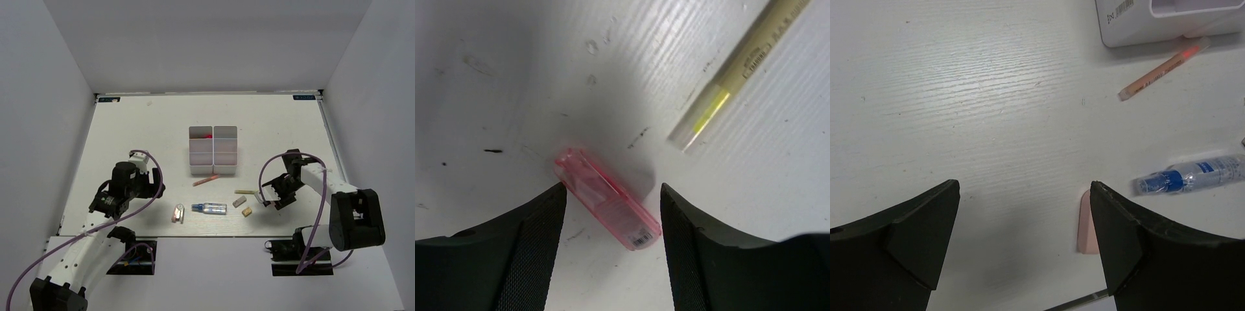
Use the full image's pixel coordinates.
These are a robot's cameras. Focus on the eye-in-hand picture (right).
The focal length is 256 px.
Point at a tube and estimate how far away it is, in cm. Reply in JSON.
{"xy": [1193, 176], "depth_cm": 26.0}
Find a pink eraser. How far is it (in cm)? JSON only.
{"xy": [1087, 224], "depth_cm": 24.6}
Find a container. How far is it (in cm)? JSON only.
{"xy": [1167, 19], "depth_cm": 20.0}
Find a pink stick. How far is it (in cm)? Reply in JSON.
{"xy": [1164, 68], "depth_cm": 26.5}
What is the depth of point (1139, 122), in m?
0.272
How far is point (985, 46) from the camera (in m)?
0.230
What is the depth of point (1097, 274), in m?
0.273
